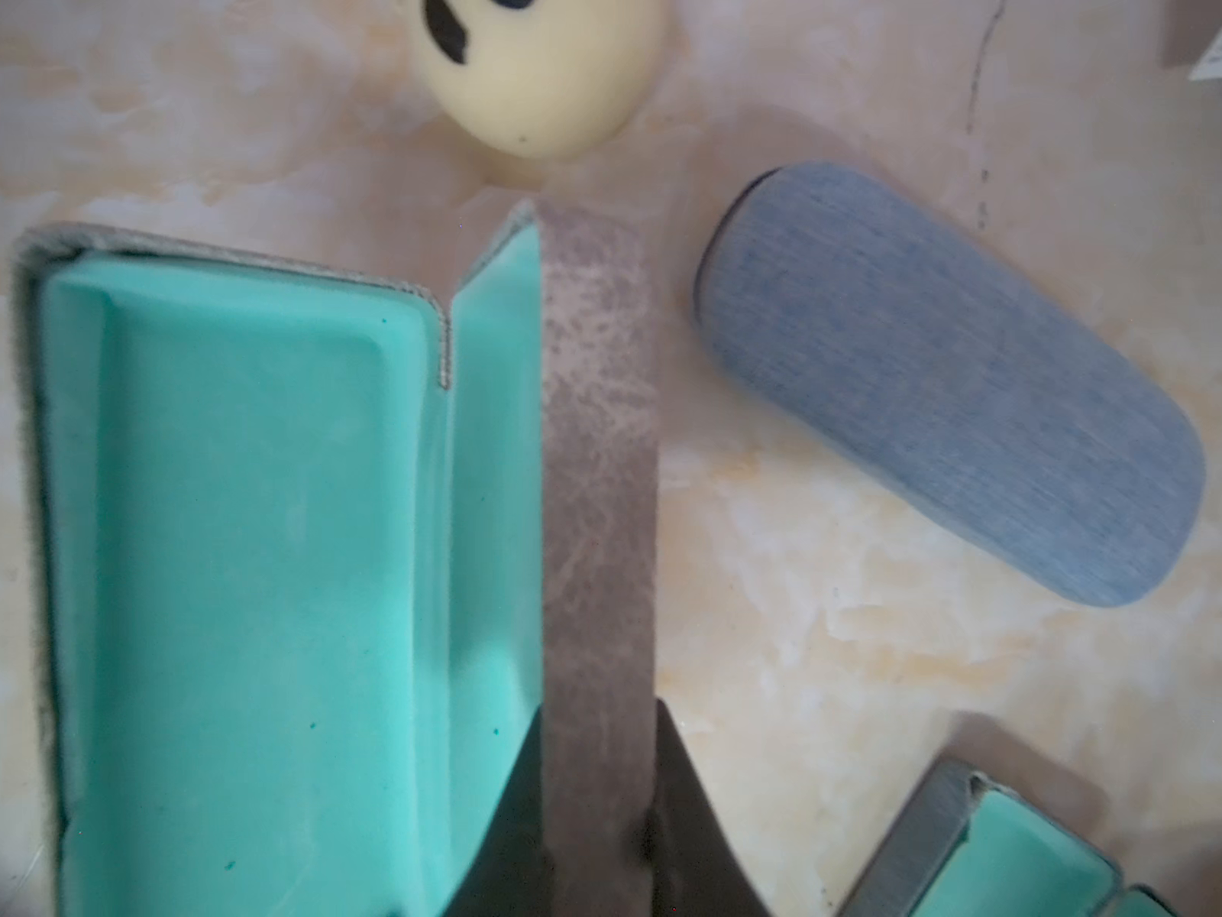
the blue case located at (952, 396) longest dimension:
16.5 centimetres
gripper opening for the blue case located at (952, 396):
6.6 centimetres
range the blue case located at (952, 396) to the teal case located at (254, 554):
17.1 centimetres
